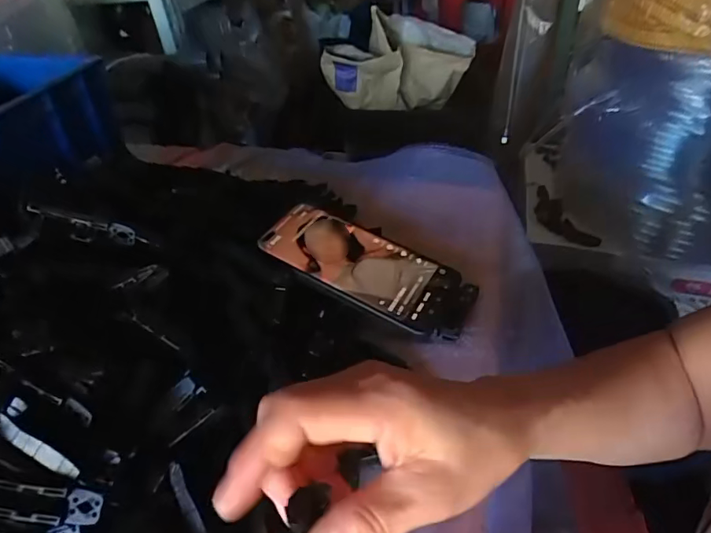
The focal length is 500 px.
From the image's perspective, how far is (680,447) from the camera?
315 mm

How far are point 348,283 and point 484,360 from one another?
11.8 cm

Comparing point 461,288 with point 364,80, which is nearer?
point 461,288

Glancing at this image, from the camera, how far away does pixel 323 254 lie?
16.30 inches

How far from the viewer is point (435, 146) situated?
0.573 meters

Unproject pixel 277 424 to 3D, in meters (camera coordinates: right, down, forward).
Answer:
(-0.028, 0.057, 0.179)

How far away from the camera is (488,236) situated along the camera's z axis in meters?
0.476

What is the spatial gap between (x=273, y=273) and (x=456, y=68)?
0.962 m

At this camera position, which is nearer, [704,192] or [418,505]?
[418,505]

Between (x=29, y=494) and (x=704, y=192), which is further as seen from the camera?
(x=704, y=192)

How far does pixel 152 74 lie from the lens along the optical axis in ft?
2.436

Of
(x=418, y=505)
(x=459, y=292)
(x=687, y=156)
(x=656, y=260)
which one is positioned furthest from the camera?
(x=656, y=260)

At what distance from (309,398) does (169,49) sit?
0.964 meters

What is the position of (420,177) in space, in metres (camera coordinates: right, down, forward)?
(0.071, -0.097, 0.540)

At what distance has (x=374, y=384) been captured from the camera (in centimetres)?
19.3

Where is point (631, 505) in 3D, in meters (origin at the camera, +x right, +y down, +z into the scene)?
(0.202, 0.175, 0.361)

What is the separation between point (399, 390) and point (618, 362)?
0.189 metres

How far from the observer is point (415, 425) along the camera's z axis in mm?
191

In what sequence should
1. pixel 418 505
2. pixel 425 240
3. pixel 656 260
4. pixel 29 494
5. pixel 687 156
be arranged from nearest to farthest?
1. pixel 418 505
2. pixel 29 494
3. pixel 425 240
4. pixel 687 156
5. pixel 656 260

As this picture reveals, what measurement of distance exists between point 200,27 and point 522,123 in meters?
0.742

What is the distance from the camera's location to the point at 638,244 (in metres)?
0.802

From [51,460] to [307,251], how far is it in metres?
0.230

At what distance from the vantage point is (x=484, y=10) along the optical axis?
7.801 feet
